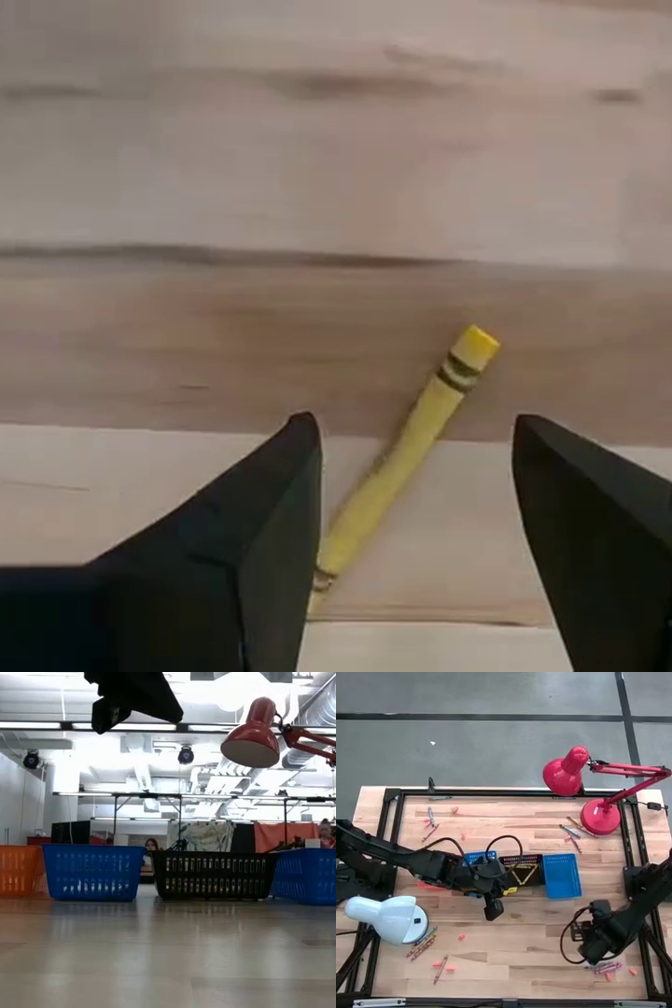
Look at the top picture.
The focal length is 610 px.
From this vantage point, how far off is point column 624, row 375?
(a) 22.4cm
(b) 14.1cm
(b)

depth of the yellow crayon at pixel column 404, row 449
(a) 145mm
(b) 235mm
(a)

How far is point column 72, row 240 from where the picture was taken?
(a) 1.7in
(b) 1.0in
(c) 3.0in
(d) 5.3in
(d)

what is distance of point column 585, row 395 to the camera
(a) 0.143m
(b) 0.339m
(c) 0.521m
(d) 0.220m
(a)

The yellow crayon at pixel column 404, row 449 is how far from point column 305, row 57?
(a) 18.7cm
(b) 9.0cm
(b)

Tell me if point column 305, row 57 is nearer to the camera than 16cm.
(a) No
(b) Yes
(b)

